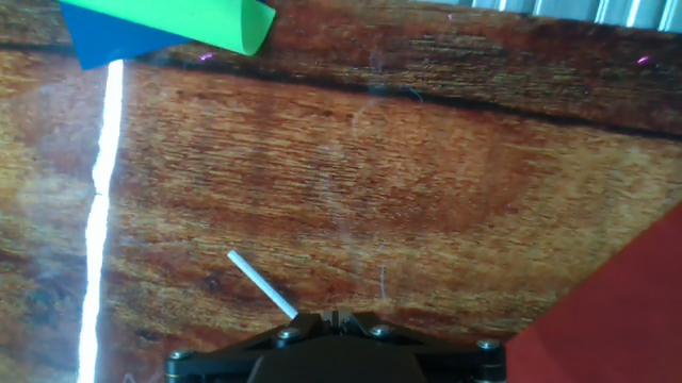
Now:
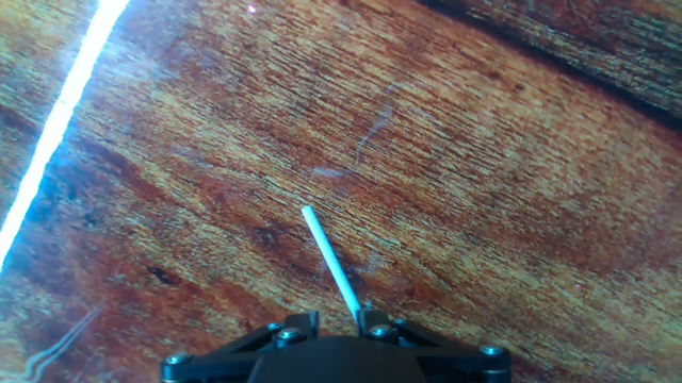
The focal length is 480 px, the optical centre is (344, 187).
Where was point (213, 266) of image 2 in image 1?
[180, 317]
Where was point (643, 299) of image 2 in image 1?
[501, 240]
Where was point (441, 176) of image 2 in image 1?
[319, 197]
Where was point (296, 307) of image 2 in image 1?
[252, 328]
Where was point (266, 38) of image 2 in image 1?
[157, 139]
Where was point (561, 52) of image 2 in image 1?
[368, 81]
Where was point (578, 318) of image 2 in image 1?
[459, 269]
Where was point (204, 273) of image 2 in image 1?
[176, 324]
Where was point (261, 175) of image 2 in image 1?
[190, 238]
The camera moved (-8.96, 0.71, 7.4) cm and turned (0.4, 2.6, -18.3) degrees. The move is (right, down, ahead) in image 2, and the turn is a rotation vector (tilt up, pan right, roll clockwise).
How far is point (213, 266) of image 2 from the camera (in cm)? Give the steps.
Match in image 1: (180, 317)
Lens distortion: small
Without the rotation = (180, 317) rotated by (-0.4, -2.6, 18.3) degrees = (121, 260)
Disparity in x = 121 - 213 = -92 px
Pixels from centre = 121 - 344 = -223 px
Depth = (focal length * move right - pixels from centre * move ahead) / disparity = (480 * (-8.96) - (-223) * 7.4) / (-92) = (-4300.8 - (-1650.2)) / (-92) = -2650.6 / (-92) = 28.8 cm
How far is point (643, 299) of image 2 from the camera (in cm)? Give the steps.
Match in image 1: (501, 240)
Lens distortion: small
Without the rotation = (501, 240) rotated by (-0.4, -2.6, 18.3) degrees = (453, 285)
Disparity in x = 453 - 643 = -190 px
Pixels from centre = 453 - 344 = 109 px
Depth = (focal length * move right - pixels from centre * move ahead) / disparity = (480 * (-8.96) - 109 * 7.4) / (-190) = (-4300.8 - 806.6) / (-190) = -5107.4 / (-190) = 26.9 cm
